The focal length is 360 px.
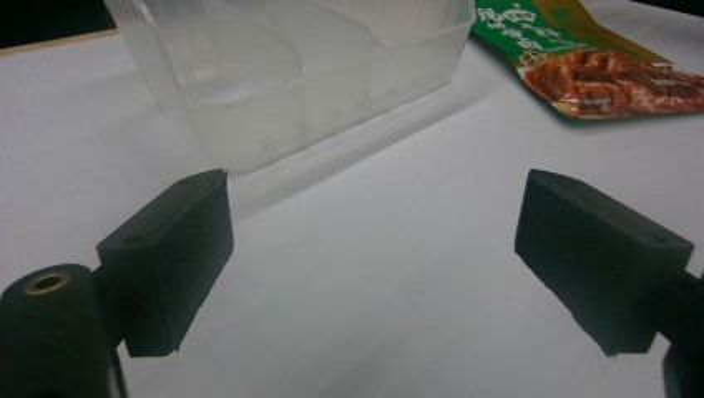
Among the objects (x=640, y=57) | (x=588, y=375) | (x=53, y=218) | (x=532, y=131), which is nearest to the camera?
(x=588, y=375)

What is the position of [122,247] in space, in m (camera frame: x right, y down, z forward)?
(-0.042, 0.009, 0.065)

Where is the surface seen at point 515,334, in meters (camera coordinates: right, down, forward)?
(0.068, 0.057, 0.150)

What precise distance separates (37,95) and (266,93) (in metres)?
0.222

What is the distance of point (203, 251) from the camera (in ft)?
0.273

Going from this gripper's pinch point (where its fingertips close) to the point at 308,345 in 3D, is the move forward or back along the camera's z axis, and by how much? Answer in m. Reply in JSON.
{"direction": "forward", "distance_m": 0.034}

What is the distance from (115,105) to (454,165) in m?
0.256

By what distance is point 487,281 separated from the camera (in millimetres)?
169

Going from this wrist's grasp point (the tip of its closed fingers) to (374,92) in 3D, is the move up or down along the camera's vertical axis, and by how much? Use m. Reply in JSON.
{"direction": "up", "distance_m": 0.068}

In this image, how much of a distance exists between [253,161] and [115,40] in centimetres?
27.9

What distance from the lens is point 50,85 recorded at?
0.293 metres

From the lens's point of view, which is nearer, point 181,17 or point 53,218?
point 53,218

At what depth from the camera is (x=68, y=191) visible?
0.205m

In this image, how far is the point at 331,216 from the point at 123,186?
125 mm

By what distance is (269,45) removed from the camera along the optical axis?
241mm

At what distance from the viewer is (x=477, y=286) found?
6.56 inches

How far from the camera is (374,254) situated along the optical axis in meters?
0.177

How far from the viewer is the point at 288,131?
21.4cm

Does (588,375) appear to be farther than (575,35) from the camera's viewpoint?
No

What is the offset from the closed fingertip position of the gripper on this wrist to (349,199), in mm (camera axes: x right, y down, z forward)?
(-6, 5, 95)

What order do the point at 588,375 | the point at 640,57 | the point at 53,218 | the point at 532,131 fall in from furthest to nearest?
the point at 640,57
the point at 532,131
the point at 53,218
the point at 588,375

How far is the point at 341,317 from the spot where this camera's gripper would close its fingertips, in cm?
7.1

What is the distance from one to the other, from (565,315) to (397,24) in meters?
0.282

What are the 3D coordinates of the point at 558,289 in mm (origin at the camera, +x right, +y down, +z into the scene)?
(49, 22, 86)

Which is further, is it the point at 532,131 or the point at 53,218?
the point at 532,131

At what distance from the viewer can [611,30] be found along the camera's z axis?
1.304 feet

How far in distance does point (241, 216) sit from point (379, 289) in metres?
0.082
